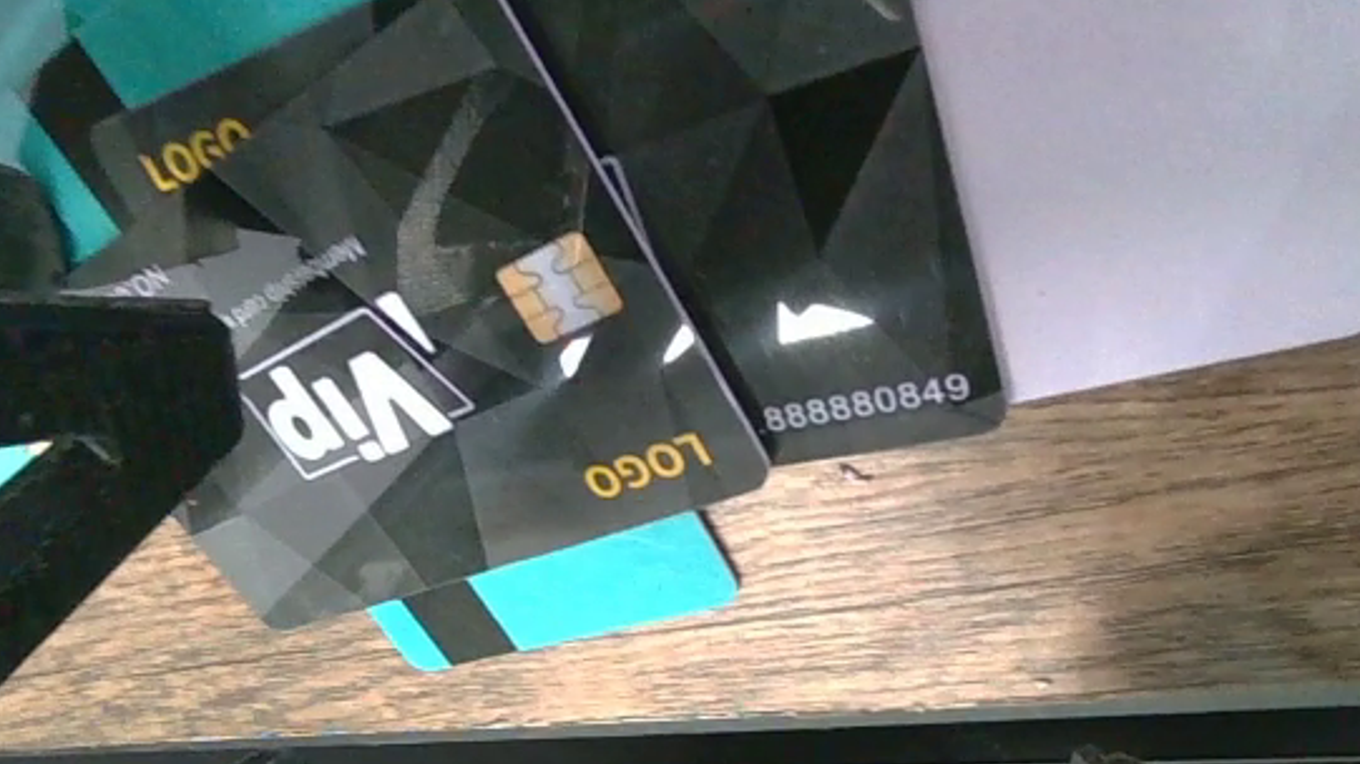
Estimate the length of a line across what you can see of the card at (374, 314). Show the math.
Real size: about 5.5 cm
Edge pixels: (263, 126), (518, 559)
Size in the image = sqrt((518 - 263)^2 + (559 - 126)^2) = 503 px
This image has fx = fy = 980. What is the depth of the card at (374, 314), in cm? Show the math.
Distance = focal length * real size / size in the image = 980 * 5.5 / 503 = 10.7 cm
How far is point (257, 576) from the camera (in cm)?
13.9
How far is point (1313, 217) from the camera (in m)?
0.07
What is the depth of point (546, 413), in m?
0.11
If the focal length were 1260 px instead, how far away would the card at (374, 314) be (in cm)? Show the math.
Distance = focal length * real size / size in the image = 1260 * 5.5 / 503 = 13.8 cm
